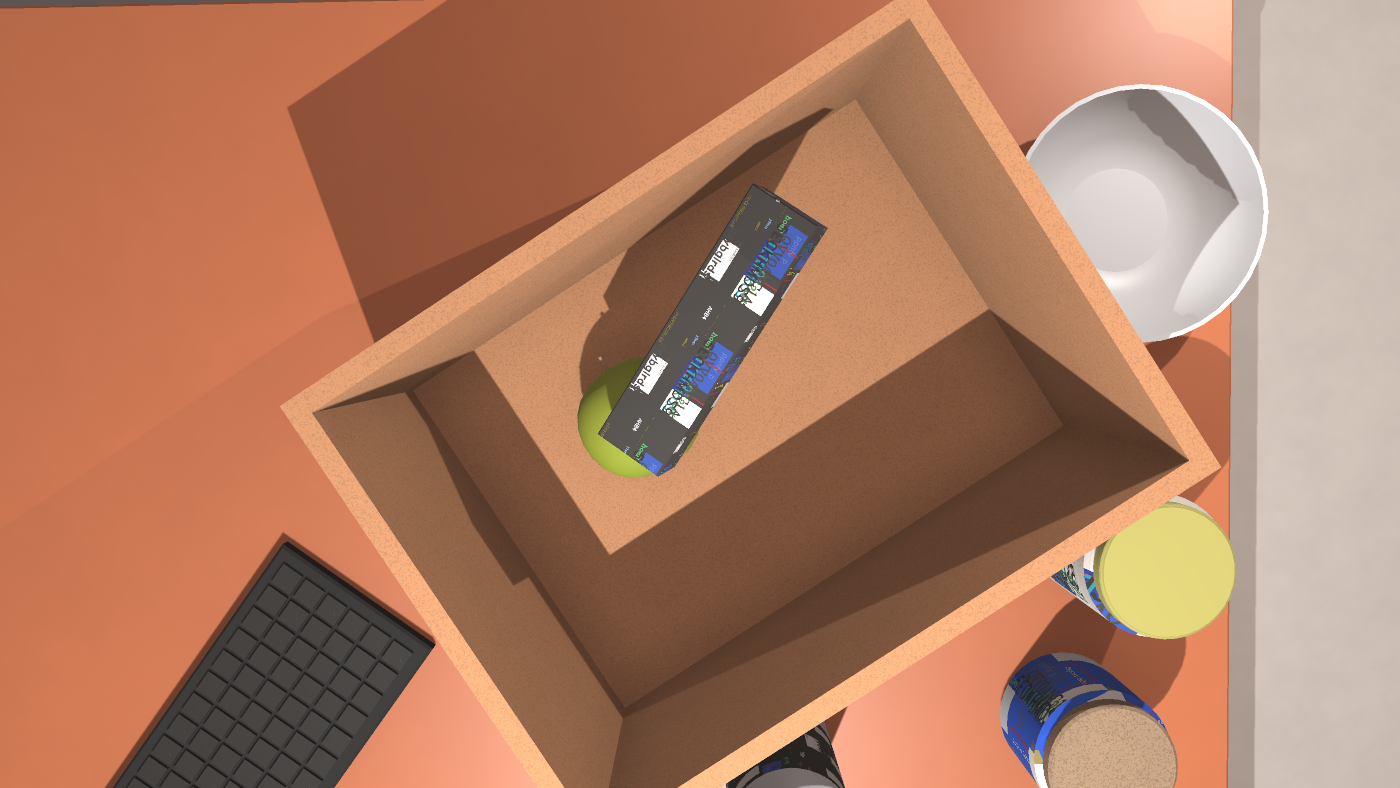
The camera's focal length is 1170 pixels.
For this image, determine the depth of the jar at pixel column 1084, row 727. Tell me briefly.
About 73.9 centimetres from the camera.
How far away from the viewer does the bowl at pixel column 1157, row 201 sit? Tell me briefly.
Somewhere near 82.9 centimetres.
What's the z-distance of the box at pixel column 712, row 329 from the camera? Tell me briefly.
Somewhere near 69.5 centimetres.
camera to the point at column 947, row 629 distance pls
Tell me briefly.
Roughly 62.8 centimetres.
